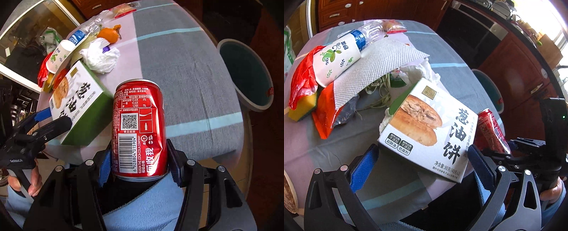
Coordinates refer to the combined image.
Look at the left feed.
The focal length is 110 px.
Operator: How far is the spot at pixel (x=151, y=102) from me, looking through this camera (centimetres)? Tell me briefly.
Robot: Estimated at 9.6 centimetres.
Operator: Report the depth value at the spot at pixel (x=174, y=104). Measure in centimetres. Tell me briefly.
Robot: I'd say 14.6 centimetres.
Operator: Could you estimate how far the dented red cola can at (x=140, y=124) is from the camera (centimetres)? Answer in a sentence.
Robot: The dented red cola can at (x=140, y=124) sits about 8.9 centimetres away.
Operator: Distance from camera: which is greater, the spot at pixel (x=144, y=70) or the spot at pixel (x=219, y=167)? Tell me briefly.
Robot: The spot at pixel (x=144, y=70), by depth.
Operator: Tell me the distance between the camera and the spot at pixel (x=110, y=98). Measure in centimetres. Tell me briefly.
Robot: Around 12.9 centimetres.
Operator: does the camera sit more than 10 centimetres from the spot at pixel (x=169, y=50)
Robot: yes
Operator: How far does the spot at pixel (x=173, y=70) lie from the point of view of this shot (centimetres)? Tell me briefly.
Robot: It's 15.9 centimetres away.
